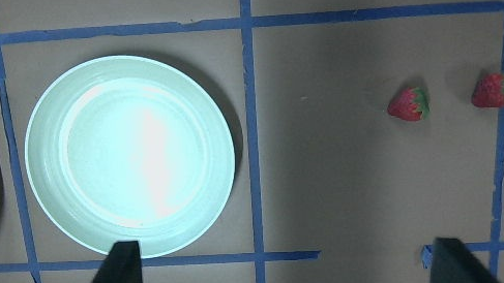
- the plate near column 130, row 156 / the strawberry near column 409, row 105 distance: 263 millimeters
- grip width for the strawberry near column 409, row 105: 33 millimeters
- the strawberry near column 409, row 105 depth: 428 millimeters
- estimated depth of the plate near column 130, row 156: 469 millimeters
